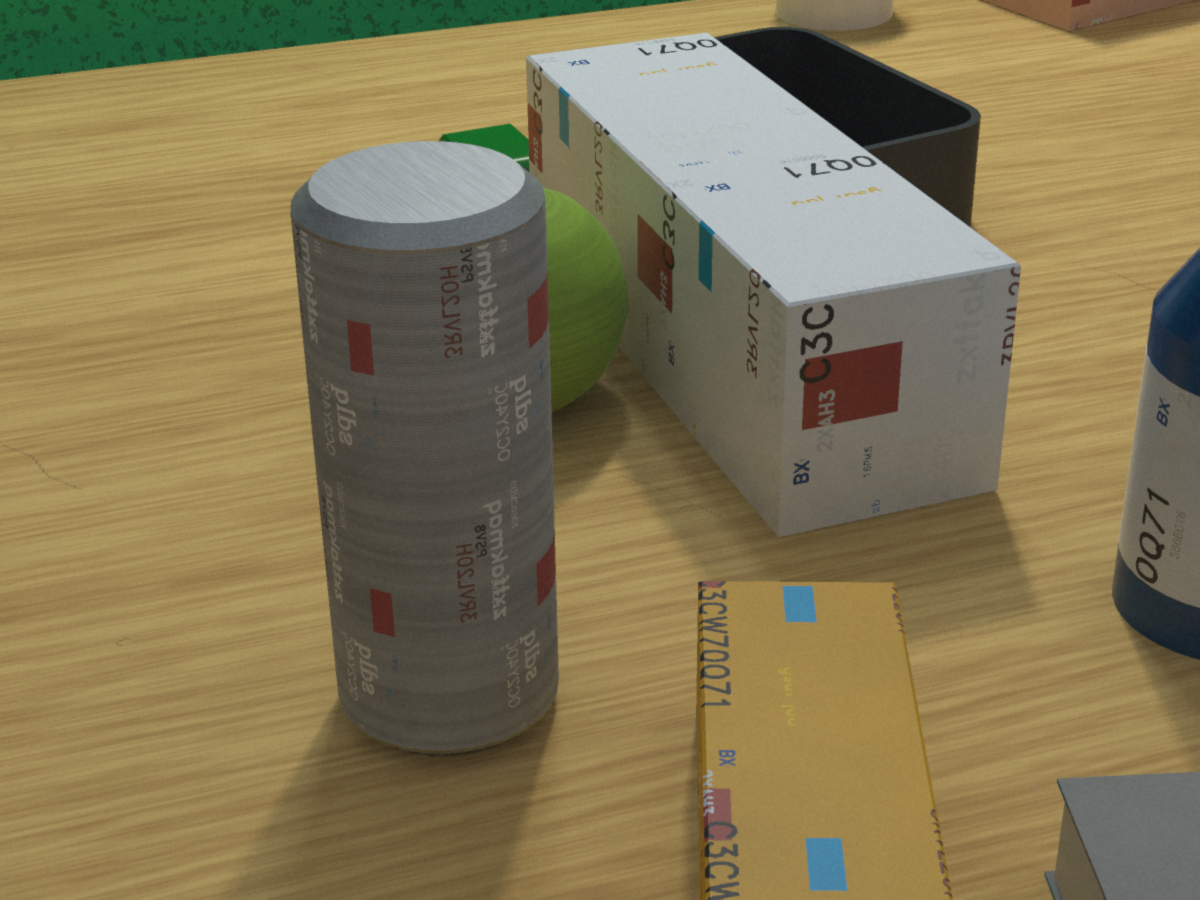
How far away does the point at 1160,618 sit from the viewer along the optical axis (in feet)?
1.580

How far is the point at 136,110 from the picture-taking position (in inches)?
32.69

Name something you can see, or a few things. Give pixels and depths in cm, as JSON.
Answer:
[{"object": "can", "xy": [432, 439], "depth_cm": 40.4}]

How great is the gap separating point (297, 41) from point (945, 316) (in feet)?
1.702

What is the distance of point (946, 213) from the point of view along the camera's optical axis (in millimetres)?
543

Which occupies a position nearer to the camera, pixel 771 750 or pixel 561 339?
pixel 771 750

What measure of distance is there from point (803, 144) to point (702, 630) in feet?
0.707

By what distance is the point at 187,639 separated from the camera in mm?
492

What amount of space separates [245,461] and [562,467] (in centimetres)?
9.3

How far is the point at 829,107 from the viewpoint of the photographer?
30.65 inches

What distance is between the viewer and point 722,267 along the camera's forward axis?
0.531 m

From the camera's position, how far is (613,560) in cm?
52.1

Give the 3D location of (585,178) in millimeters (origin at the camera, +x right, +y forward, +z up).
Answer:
(-5, 630, 88)

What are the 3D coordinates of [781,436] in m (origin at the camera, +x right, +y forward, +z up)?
(0.048, 0.514, 0.004)

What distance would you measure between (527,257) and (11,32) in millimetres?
583

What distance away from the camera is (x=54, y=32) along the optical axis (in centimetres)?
90.4

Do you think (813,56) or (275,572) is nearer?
(275,572)

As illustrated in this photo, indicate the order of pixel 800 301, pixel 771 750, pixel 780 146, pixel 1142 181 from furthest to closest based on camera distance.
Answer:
pixel 1142 181, pixel 780 146, pixel 800 301, pixel 771 750
